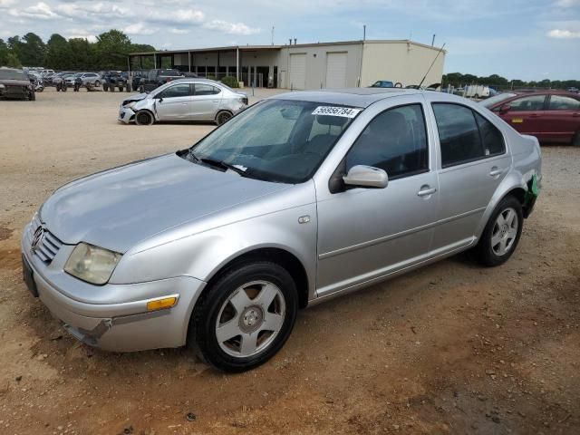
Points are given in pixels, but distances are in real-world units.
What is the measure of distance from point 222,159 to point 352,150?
97 cm

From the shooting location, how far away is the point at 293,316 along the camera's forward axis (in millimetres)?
2975

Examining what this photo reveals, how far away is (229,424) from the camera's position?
8.00ft

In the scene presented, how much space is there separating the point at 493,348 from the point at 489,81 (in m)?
62.4

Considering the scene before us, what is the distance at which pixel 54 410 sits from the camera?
8.18ft

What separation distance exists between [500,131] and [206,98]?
1251 cm

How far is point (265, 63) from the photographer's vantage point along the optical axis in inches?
2108

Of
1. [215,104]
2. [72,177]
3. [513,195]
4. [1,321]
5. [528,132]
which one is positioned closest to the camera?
[1,321]

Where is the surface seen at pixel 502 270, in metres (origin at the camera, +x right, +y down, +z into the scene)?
(2.03, 0.51, 4.50)

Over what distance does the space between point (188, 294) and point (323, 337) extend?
1198 mm

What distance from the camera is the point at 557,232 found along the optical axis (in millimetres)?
5641

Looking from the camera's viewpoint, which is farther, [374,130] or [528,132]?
[528,132]

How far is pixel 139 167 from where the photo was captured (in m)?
3.60

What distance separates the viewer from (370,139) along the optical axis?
3258 mm

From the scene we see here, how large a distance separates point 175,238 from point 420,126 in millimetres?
2114

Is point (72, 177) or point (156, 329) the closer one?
point (156, 329)

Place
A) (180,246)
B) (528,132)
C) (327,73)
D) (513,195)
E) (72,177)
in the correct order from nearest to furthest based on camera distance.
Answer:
(180,246) → (513,195) → (72,177) → (528,132) → (327,73)

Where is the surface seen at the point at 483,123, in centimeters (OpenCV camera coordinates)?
(170, -83, 416)

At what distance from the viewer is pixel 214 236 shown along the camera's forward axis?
8.28ft

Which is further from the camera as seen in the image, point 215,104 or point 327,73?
point 327,73

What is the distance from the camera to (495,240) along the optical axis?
440 cm

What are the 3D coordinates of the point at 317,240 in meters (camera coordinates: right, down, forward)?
(0.17, 0.14, 2.93)

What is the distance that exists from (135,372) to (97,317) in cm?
63
